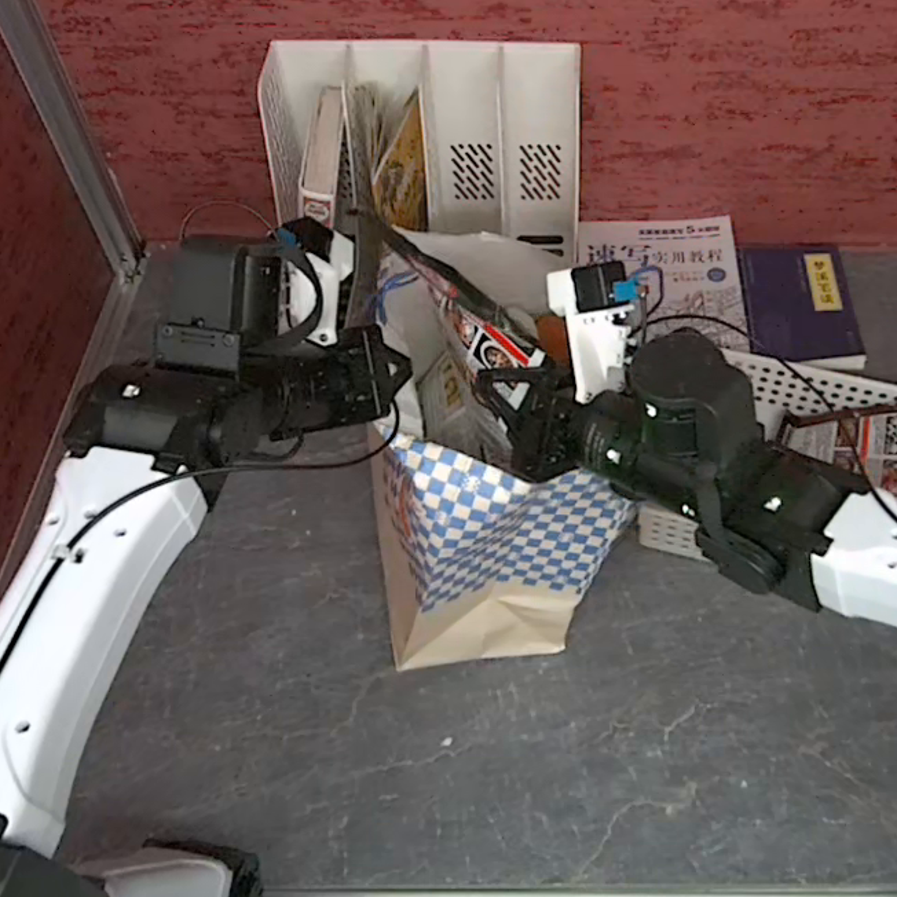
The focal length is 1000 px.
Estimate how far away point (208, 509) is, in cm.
53.8
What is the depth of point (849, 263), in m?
1.23
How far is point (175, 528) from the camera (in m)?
0.51
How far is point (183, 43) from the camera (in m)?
1.05
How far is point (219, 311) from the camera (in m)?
0.57
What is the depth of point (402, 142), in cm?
102.2
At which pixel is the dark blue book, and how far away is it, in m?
(798, 301), 1.206 m
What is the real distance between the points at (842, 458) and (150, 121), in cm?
83.7
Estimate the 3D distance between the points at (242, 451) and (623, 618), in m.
0.49
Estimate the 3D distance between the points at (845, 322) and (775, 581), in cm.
63.2
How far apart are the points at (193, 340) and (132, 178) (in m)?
0.71
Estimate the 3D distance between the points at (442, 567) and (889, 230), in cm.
77.0
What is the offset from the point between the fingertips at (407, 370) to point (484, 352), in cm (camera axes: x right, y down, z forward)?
6.3, -1.4, -3.8
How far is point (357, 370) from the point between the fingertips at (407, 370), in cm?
10.7
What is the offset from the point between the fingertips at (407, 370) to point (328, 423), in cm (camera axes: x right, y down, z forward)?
-4.0, 3.3, -9.5
